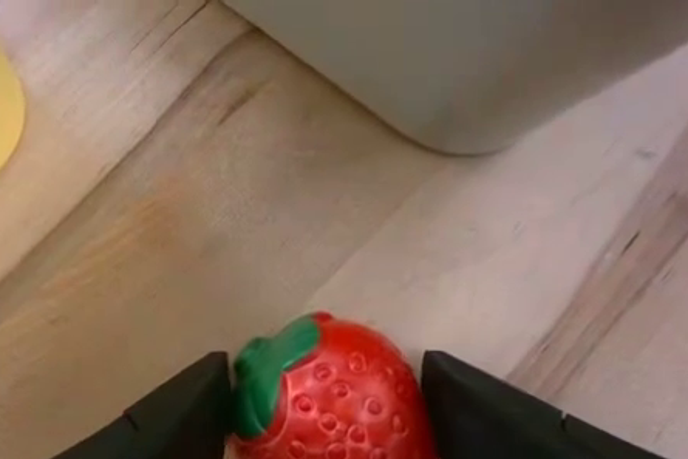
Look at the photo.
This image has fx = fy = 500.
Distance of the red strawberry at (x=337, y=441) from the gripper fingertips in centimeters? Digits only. 2
